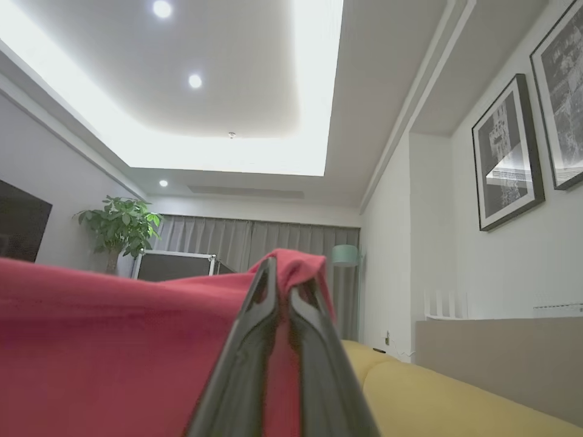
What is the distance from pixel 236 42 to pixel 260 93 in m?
0.455

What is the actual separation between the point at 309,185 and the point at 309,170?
0.340 meters

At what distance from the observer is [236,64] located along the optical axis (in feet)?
7.151

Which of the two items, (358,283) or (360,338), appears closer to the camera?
(360,338)

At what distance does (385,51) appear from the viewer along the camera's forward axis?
1806mm

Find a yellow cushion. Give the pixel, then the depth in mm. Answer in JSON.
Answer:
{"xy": [469, 394], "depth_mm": 724}

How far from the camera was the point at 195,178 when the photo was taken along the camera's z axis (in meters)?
3.639

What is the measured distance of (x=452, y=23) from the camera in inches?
59.42

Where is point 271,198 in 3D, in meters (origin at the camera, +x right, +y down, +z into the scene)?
(-0.275, -0.268, 4.018)

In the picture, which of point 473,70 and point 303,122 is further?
point 303,122

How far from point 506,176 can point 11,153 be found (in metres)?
3.276

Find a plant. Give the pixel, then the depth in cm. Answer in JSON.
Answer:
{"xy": [120, 227], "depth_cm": 305.4}

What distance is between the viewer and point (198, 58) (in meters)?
2.149

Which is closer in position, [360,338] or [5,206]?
[5,206]

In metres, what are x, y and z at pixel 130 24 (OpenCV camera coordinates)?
(-1.033, -1.244, 1.938)

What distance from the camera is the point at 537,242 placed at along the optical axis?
1159mm

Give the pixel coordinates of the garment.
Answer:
(74, 339)

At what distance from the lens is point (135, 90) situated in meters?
2.498

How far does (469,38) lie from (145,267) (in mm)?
2774

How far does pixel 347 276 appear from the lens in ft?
12.105
